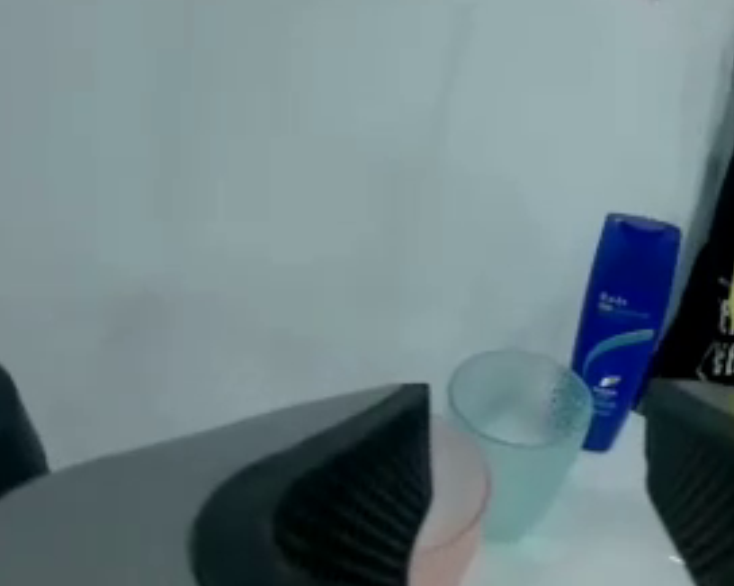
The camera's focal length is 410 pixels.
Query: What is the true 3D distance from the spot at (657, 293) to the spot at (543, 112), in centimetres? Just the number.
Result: 14.7
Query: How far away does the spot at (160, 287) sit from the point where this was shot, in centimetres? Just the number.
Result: 19.3
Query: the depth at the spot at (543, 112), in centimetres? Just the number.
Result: 23.8
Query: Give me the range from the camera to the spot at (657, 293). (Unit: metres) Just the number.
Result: 0.212
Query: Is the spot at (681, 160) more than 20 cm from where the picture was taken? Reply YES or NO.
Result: YES
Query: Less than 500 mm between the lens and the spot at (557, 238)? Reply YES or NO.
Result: YES
